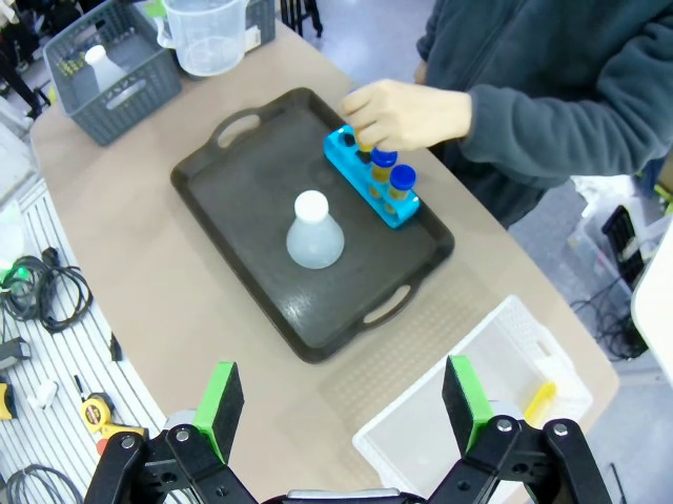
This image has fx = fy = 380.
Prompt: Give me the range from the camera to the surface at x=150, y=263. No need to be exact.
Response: 22 in.

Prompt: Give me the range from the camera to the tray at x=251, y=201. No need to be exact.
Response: 23 in.

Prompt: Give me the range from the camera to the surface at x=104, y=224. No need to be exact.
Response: 23 in.

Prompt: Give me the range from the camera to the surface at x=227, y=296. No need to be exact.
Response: 22 in.

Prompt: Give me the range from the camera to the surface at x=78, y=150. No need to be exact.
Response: 25 in.

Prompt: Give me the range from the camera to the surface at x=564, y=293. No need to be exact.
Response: 57 in.

